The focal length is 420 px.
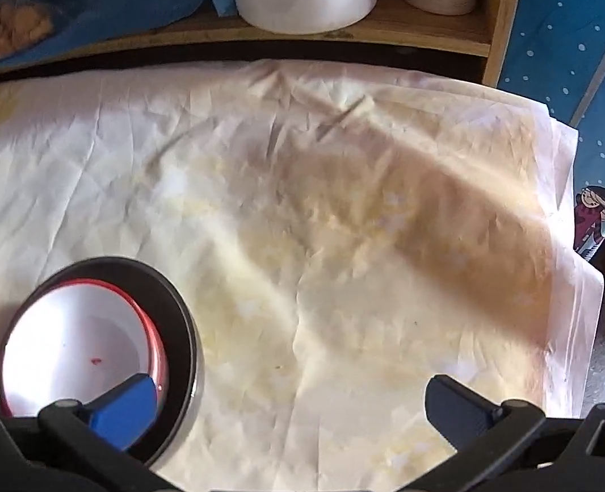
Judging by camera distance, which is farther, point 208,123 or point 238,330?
point 208,123

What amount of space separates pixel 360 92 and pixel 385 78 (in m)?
0.025

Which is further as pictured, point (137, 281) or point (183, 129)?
point (183, 129)

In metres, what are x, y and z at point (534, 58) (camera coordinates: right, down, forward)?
(0.241, -0.199, 0.360)

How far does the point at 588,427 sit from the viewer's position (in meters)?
0.068

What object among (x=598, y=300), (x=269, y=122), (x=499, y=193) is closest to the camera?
(x=598, y=300)

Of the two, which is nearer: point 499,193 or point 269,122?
point 499,193

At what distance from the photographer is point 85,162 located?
0.327m

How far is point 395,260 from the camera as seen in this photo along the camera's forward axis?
0.834ft

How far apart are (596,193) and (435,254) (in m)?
0.315

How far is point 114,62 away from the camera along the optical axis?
0.356m

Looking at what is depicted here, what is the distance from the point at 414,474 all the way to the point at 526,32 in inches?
15.88

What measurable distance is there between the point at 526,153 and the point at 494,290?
113 millimetres

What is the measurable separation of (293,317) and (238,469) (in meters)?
0.092

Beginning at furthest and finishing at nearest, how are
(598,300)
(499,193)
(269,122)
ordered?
(269,122), (499,193), (598,300)

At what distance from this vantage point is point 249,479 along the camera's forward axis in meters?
0.193

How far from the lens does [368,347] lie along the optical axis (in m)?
0.230

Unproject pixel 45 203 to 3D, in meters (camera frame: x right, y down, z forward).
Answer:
(-0.217, -0.040, 0.310)

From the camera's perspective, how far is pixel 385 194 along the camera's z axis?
26.8 cm

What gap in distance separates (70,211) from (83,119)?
0.097 m

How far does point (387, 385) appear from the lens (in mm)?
216

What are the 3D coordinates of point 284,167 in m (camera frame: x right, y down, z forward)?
(-0.013, -0.055, 0.294)

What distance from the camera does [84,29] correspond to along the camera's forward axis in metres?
0.341
